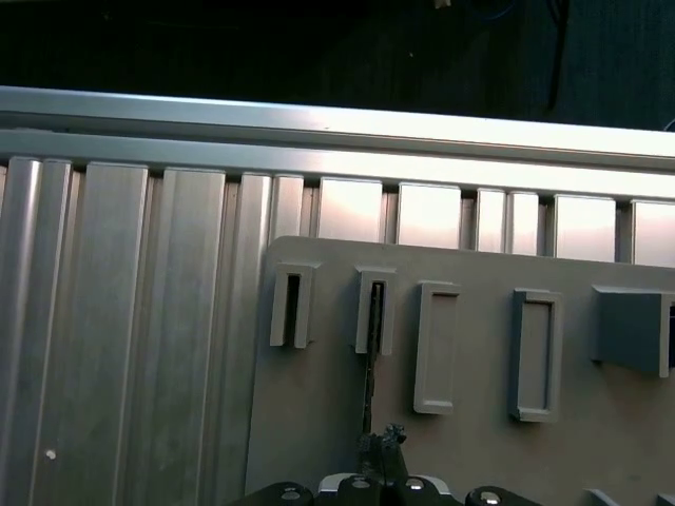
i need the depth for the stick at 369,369 That's 17.5cm.
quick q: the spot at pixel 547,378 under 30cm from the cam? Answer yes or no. Yes.
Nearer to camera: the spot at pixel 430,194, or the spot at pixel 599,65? Should be the spot at pixel 430,194.
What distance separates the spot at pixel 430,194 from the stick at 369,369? About 9.1cm apart.
